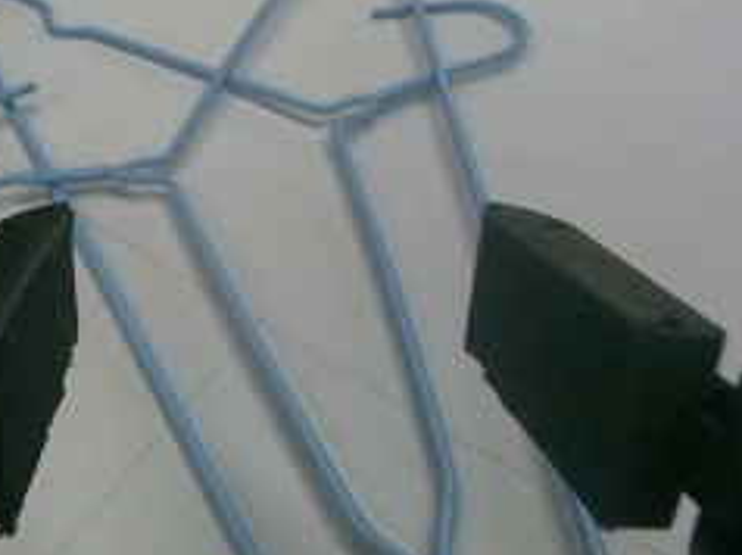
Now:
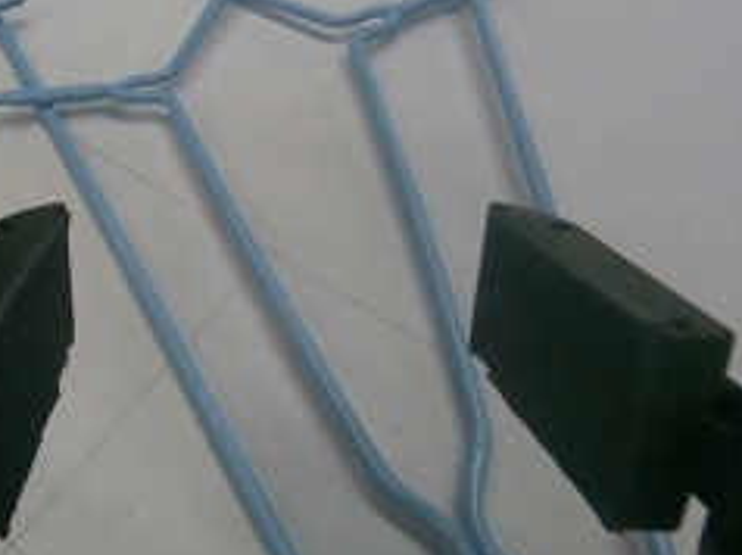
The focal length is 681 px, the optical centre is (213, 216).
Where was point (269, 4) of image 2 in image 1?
[259, 92]
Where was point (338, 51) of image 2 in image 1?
[321, 136]
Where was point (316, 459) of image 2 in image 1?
[301, 512]
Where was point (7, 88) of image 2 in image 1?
[21, 169]
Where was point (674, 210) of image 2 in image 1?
hidden
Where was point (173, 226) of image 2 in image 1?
[171, 296]
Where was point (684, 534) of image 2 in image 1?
out of view
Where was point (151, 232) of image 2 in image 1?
[151, 302]
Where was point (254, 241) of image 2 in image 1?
[245, 311]
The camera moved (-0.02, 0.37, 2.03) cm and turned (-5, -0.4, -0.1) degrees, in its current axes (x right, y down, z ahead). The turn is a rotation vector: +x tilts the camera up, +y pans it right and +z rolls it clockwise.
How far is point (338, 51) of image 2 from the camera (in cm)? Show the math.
Match in image 1: (321, 136)
Lens distortion: small
With the camera's turn undone = (321, 136) rotated by (5, 0.4, 0.1) degrees = (328, 75)
Shift in y = 75 - 51 = 24 px
Pixels from centre = 75 - 216 = -141 px
Depth = (focal length · move down - pixels from centre · move ahead) / shift = (681 · 0.37 - (-141) · 2.03) / 24 = (251.97 - (-286.23)) / 24 = 538.2 / 24 = 22.4 cm
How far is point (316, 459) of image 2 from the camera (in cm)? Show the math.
Match in image 1: (301, 512)
Lens distortion: small
With the camera's turn undone = (301, 512) rotated by (5, 0.4, 0.1) degrees = (302, 444)
Shift in y = 444 - 459 = -15 px
Pixels from centre = 444 - 216 = 228 px
Depth = (focal length · move down - pixels from centre · move ahead) / shift = (681 · 0.37 - 228 · 2.03) / (-15) = (251.97 - 462.84) / (-15) = -210.87 / (-15) = 14.1 cm
